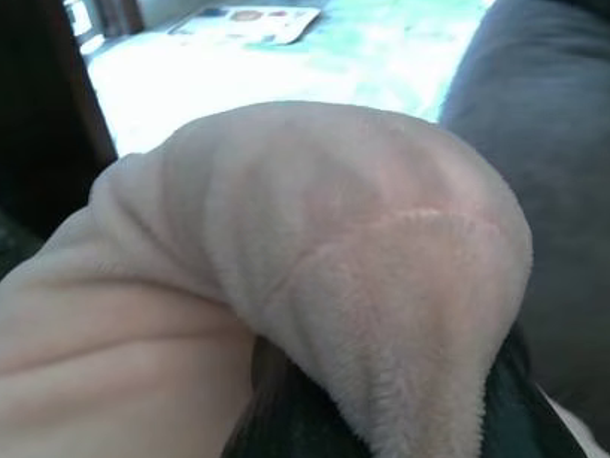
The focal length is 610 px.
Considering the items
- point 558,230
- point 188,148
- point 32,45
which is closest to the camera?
point 188,148

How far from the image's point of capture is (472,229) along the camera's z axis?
62 mm

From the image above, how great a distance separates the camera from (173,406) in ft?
0.336

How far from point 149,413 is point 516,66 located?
0.551 meters

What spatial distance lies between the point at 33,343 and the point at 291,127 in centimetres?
6.4

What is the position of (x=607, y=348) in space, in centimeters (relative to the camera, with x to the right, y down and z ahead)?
(15.6, 6.1, 29.9)

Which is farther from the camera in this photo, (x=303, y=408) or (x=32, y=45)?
(x=32, y=45)

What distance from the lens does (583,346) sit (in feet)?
0.984

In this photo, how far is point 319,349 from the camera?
0.060m

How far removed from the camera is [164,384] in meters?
0.104

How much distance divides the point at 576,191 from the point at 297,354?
1.203 feet

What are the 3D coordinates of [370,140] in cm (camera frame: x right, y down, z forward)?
(0.8, -1.1, 7.3)

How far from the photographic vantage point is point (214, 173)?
0.275 ft

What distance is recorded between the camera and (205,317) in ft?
0.344

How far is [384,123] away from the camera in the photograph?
78mm

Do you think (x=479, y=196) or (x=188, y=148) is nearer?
(x=479, y=196)

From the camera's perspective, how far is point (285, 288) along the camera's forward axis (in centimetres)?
6.3

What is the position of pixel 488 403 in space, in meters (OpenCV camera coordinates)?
(0.018, 0.018, 0.059)

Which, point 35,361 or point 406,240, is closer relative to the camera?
point 406,240

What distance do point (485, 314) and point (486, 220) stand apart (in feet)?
0.036

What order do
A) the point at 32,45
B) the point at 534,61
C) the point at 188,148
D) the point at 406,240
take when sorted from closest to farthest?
the point at 406,240 → the point at 188,148 → the point at 534,61 → the point at 32,45

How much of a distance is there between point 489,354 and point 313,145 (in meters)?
0.032
